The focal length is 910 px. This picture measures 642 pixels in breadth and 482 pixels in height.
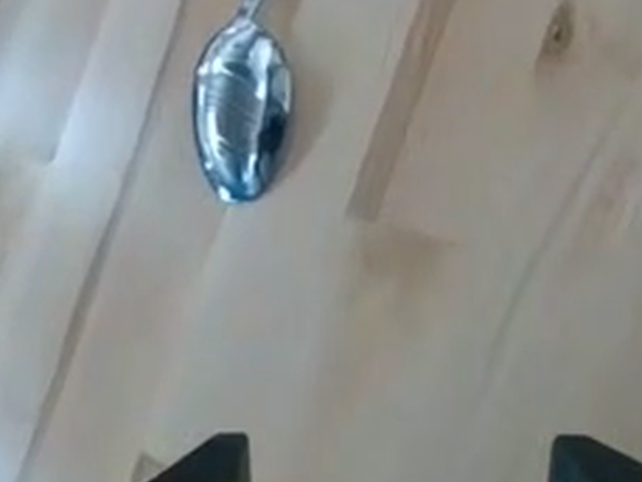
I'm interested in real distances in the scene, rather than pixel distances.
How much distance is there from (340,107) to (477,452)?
0.119 meters

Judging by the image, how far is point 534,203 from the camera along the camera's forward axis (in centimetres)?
25.9

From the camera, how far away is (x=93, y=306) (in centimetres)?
33.0

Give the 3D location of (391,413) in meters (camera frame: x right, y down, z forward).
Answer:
(0.021, 0.051, 0.265)

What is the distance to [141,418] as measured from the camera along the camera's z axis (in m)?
0.308

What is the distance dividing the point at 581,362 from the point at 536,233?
3.9cm

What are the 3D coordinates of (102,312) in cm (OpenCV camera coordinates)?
(-7.9, 2.6, 32.7)

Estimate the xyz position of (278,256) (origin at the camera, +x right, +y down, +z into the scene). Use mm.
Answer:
(-14, 5, 296)

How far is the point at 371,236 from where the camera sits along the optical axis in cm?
28.2

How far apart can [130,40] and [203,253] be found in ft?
0.312

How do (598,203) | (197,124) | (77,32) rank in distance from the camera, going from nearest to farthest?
(598,203) → (197,124) → (77,32)

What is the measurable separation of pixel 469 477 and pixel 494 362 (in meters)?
0.033

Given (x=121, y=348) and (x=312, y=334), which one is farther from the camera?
(x=121, y=348)

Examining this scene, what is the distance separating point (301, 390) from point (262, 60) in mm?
109

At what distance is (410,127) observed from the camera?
28.4 centimetres

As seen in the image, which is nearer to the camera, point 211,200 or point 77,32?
point 211,200

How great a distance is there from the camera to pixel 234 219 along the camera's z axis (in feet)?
1.012

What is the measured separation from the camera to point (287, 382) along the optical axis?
0.932ft

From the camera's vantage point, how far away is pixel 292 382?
11.16 inches

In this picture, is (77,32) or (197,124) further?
(77,32)

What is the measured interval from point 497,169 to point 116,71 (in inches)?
6.29

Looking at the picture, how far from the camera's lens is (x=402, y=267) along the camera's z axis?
27.4cm

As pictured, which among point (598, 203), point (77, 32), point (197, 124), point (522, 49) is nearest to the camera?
point (598, 203)
